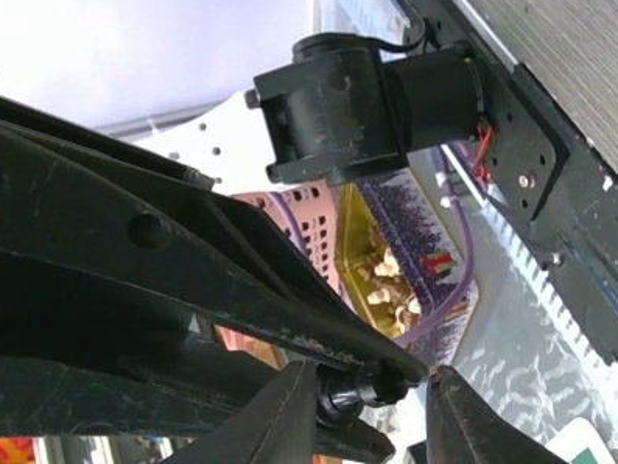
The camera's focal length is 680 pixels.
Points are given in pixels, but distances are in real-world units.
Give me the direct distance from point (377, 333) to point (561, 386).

13.3 inches

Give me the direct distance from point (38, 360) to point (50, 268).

0.9 inches

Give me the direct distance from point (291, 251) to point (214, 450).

4.5 inches

